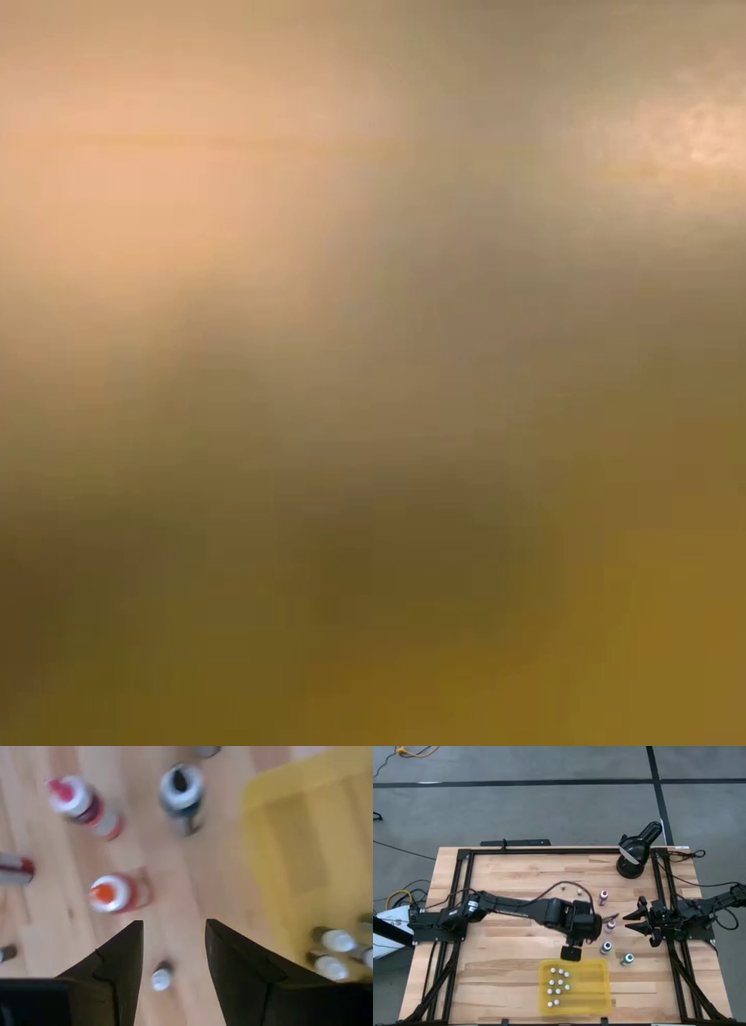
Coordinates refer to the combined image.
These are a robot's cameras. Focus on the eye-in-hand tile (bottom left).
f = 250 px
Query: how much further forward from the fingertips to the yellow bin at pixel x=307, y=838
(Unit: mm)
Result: 159 mm
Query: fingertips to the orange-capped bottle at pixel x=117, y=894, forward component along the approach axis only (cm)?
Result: 7.8 cm
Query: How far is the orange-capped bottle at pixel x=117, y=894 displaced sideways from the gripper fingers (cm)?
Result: left by 3.8 cm
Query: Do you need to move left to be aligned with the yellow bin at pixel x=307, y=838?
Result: no
